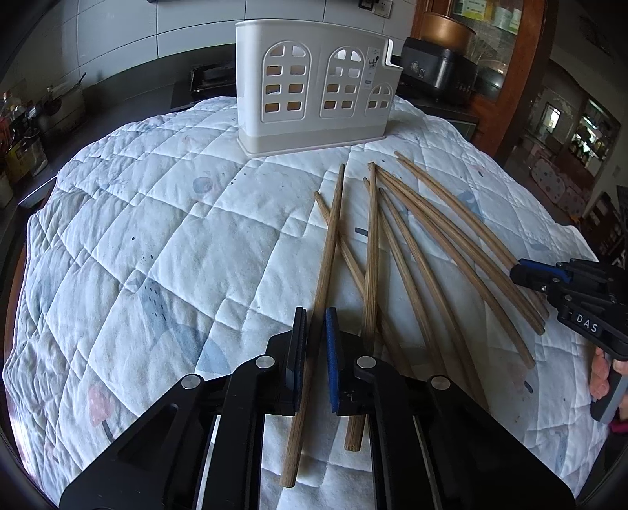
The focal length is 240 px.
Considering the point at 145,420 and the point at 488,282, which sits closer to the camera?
the point at 145,420

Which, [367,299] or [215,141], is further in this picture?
[215,141]

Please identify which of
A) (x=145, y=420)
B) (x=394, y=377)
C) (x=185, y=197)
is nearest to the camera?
(x=145, y=420)

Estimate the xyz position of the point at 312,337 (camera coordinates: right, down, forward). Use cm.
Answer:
(-0.2, 4.3, 12.0)

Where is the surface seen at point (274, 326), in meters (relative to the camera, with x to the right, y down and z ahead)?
(-0.023, 0.040, 0.127)

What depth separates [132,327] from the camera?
0.366 ft

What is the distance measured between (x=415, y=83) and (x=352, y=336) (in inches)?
40.41

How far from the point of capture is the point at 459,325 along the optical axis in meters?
0.137

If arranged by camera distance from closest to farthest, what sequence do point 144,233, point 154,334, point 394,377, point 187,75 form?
point 394,377 < point 154,334 < point 144,233 < point 187,75

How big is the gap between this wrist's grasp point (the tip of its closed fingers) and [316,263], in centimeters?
3.8

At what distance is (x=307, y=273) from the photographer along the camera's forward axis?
0.494ft

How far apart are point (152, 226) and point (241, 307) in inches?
4.22

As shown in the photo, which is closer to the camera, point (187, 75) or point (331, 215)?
point (331, 215)

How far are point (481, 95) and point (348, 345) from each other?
1.196m

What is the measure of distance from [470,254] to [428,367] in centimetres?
11.0

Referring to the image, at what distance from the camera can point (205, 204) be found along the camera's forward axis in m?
0.180

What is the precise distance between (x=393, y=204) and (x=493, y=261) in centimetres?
11.0

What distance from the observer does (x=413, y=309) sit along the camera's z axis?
141mm

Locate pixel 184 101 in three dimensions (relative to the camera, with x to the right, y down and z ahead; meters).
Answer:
(-0.313, -0.362, 0.425)

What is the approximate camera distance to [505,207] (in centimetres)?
24.3

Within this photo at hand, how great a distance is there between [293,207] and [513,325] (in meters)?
0.199

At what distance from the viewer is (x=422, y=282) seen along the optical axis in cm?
15.5

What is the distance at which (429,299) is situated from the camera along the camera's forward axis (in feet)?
0.481

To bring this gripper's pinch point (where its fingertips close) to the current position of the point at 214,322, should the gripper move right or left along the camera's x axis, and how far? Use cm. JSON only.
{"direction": "left", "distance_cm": 5.6}

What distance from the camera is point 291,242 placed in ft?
0.541

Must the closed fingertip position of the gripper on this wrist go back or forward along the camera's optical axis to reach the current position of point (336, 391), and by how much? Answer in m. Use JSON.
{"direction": "back", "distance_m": 0.061}

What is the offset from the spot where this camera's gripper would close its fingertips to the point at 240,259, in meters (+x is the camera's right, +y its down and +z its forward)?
(-0.049, -0.031, 0.021)
